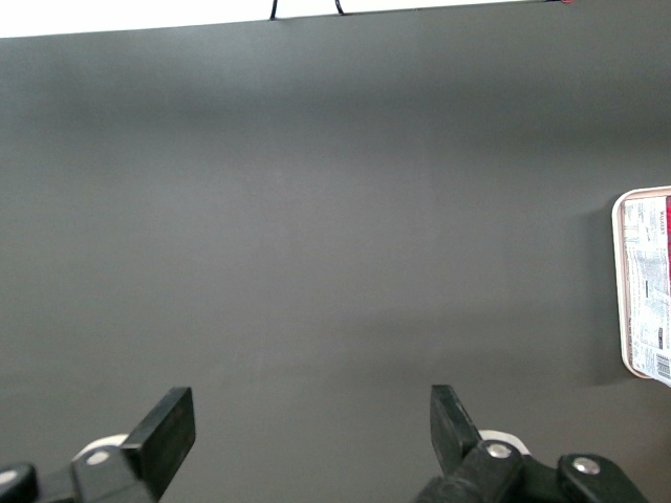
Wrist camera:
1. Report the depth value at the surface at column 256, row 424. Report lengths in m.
Roughly 0.593 m from the viewpoint.
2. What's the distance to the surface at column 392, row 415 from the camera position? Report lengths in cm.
Maybe 59.1 cm.
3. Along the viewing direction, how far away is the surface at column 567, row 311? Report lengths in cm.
I'd estimate 57.2 cm.
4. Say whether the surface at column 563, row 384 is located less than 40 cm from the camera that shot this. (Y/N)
N
